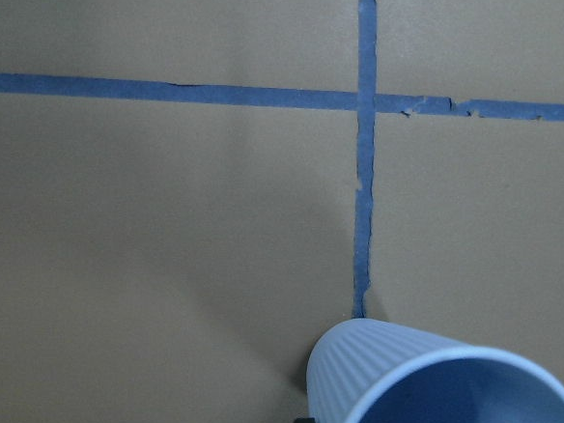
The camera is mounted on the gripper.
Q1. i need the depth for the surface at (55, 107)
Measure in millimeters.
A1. 227 mm

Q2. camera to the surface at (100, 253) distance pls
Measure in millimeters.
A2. 229 mm

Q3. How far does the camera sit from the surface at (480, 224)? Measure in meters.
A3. 0.245 m

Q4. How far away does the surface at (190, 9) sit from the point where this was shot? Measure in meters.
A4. 0.232 m

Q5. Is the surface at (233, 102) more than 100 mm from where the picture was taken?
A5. yes

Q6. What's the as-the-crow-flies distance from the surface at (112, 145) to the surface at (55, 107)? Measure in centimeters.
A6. 3.4 cm

